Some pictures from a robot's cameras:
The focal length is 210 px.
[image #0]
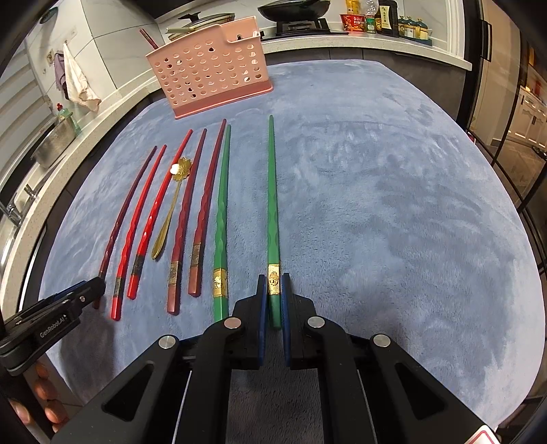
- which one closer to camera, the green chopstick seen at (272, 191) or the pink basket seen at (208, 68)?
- The green chopstick.
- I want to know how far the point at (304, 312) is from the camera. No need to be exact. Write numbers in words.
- Nine centimetres.
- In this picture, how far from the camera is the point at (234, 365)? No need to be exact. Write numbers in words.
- Six centimetres.
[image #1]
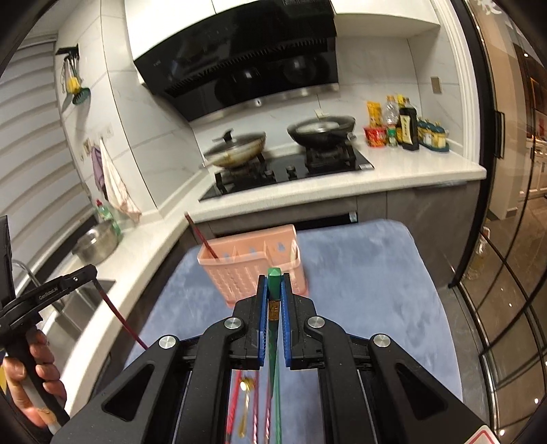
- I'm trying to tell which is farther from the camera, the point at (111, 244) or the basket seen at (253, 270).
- The point at (111, 244).
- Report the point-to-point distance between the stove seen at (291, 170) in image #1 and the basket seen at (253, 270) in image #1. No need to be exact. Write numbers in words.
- Fifty-seven centimetres.
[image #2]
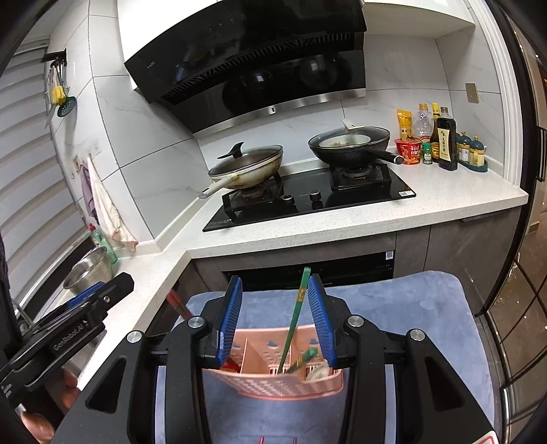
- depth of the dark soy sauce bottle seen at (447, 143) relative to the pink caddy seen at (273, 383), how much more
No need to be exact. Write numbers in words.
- Thirty-eight centimetres.
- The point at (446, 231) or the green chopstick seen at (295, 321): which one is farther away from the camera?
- The point at (446, 231).
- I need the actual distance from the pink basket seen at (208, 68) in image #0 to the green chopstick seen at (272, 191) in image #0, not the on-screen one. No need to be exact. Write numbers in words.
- Twenty-six centimetres.
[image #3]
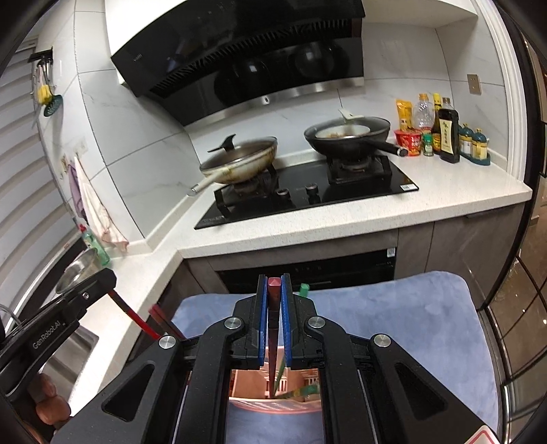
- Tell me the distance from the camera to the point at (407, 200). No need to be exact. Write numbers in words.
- Fifty centimetres.
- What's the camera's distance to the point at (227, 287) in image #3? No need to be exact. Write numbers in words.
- Seventy-six centimetres.
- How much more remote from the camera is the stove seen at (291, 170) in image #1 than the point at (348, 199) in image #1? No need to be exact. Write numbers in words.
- Eleven centimetres.
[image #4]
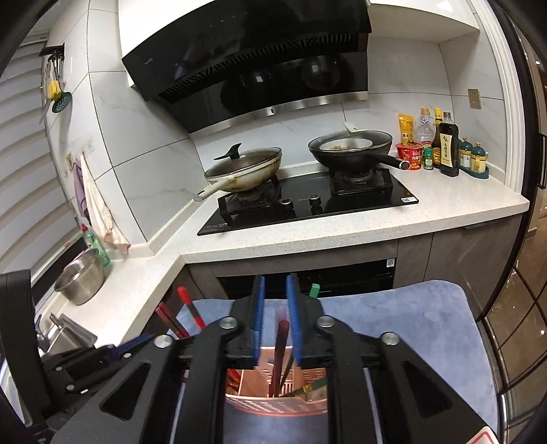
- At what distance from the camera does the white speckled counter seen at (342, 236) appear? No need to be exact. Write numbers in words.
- Fifty-three centimetres.
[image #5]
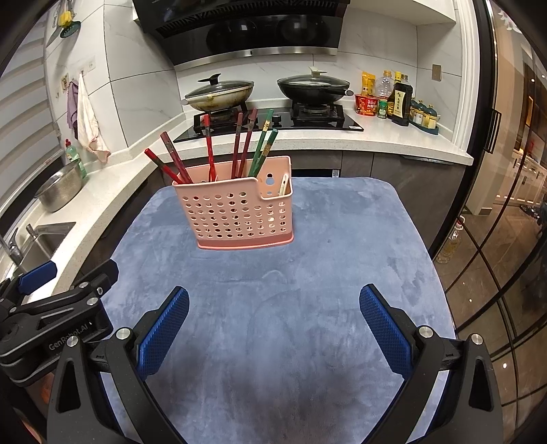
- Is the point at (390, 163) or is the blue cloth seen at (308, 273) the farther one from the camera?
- The point at (390, 163).
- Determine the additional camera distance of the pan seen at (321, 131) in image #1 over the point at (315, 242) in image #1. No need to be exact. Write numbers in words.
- Twenty-one centimetres.
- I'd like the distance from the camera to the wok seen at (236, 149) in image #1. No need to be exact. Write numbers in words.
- Eighty-six centimetres.
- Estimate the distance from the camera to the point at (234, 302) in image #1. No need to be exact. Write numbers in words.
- Forty-four centimetres.
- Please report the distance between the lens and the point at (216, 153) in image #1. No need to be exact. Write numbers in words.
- Eighty-nine centimetres.
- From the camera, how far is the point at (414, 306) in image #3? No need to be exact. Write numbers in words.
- Thirty-two centimetres.
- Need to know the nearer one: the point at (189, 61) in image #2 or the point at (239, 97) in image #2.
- The point at (189, 61) in image #2.
